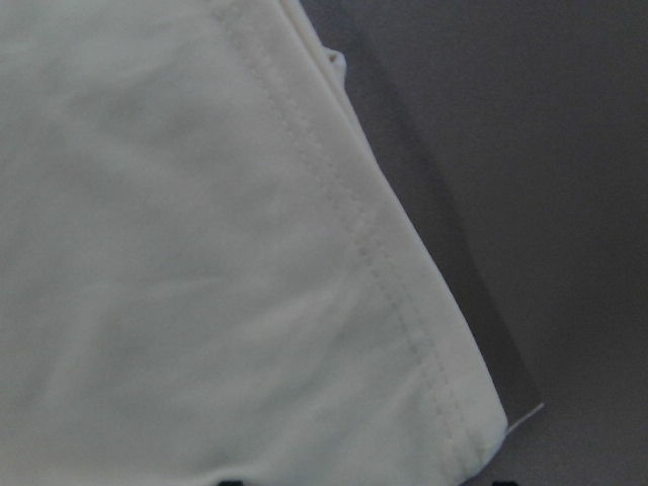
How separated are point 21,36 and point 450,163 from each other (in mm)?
135

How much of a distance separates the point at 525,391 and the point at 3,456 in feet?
0.534

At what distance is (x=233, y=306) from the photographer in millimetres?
141

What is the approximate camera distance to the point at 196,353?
0.140 metres

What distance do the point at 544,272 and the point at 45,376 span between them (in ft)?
0.523

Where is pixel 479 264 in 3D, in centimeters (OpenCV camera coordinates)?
(5.0, 0.8, 15.2)

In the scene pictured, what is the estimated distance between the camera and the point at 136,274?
0.458ft

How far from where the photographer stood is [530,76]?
0.154 m

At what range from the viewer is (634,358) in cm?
15.6

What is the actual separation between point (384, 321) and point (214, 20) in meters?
0.107

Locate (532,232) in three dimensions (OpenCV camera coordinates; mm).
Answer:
(68, -3, 153)

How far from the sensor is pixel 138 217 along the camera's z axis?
0.455ft

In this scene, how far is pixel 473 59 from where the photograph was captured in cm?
15.2

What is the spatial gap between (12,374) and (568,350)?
0.571ft

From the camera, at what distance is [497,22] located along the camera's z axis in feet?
0.502

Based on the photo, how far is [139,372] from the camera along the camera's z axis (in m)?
0.141

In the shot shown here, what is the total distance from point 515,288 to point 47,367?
0.485 ft

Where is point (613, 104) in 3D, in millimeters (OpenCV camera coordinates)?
(96, -46, 156)
